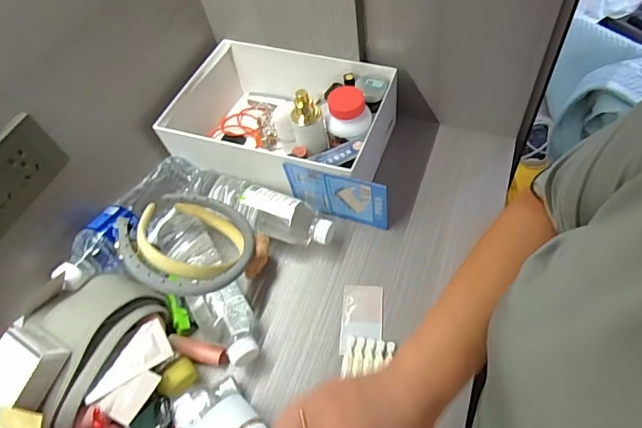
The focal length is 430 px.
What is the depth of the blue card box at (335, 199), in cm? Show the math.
Edges: (288, 183), (387, 207)
True size ≈ 13.7 cm
Size in the image = √((387 - 288)² + (207 - 183)²) = 102 px
Depth = focal length · true size / size in the image = 430 · 13.7 / 102 = 57.8 cm
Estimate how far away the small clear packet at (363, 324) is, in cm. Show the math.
Edges: (345, 286), (342, 355)
True size ≈ 8.7 cm
Size in the image = √((345 - 342)² + (355 - 286)²) = 69 px
Depth = focal length · true size / size in the image = 430 · 8.7 / 69 = 54.2 cm
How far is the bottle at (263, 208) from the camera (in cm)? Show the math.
Edges: (194, 185), (332, 238)
True size ≈ 20.7 cm
Size in the image = √((332 - 194)² + (238 - 185)²) = 148 px
Depth = focal length · true size / size in the image = 430 · 20.7 / 148 = 60.1 cm
